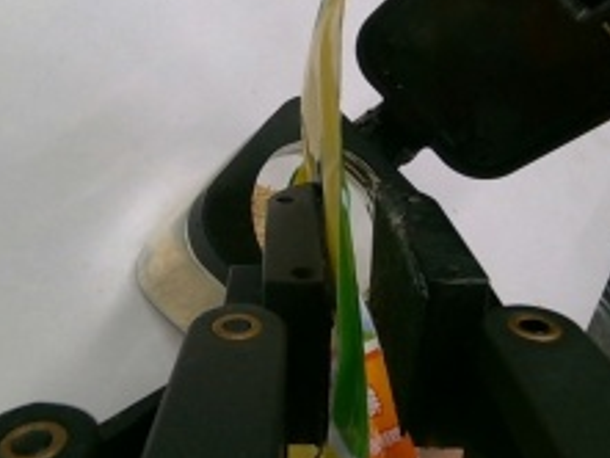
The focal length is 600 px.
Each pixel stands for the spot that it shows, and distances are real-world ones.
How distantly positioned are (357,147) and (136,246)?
0.332 feet

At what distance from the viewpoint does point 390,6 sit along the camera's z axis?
192mm

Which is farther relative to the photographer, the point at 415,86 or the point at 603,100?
the point at 415,86

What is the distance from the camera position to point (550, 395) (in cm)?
6.1

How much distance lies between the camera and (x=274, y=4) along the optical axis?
31.6cm

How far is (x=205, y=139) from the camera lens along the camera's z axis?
274mm

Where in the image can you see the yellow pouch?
(329, 172)

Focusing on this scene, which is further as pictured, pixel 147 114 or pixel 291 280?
pixel 147 114

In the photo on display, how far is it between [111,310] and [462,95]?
0.503ft

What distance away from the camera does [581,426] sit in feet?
0.189

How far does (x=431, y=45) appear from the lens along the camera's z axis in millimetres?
193

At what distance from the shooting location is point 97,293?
23.2 cm

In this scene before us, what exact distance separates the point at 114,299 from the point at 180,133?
81mm

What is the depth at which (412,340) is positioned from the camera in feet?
0.267

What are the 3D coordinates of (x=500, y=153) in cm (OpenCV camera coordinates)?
(6.6, -2.6, 20.5)

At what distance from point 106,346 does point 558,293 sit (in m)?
0.267

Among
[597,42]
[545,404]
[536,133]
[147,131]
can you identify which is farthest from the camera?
[147,131]

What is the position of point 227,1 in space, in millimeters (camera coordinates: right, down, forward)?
(-39, -116, 301)
